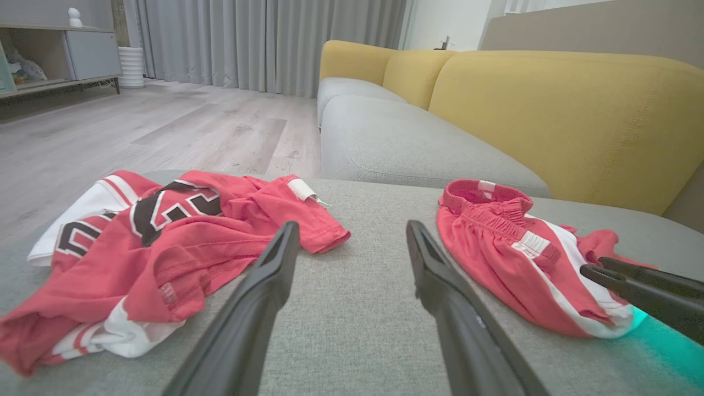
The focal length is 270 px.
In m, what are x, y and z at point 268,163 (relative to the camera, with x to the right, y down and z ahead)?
(-0.432, -0.240, 1.389)

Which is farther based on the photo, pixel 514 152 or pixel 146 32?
pixel 146 32

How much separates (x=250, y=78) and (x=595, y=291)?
378.4cm

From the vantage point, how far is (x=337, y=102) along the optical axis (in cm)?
130.5

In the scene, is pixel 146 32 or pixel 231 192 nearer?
pixel 231 192

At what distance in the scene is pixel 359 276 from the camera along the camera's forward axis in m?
0.228

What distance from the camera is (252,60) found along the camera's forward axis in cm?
318.8

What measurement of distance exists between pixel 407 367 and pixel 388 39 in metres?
3.814

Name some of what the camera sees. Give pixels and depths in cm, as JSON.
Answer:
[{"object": "elastic waistband", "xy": [504, 221], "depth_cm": 24.6}]

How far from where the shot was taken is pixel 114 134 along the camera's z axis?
1.438 metres

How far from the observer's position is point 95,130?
1462 mm

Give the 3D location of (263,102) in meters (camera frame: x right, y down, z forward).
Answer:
(-0.919, -1.105, 2.758)

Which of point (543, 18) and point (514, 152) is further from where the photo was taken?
point (543, 18)

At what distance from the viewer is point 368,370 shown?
0.164 metres

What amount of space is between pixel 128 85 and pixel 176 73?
0.812 meters

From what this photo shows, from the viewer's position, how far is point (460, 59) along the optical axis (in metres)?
1.326

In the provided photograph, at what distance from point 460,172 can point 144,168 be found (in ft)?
4.199

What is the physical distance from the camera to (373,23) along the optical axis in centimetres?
316.1
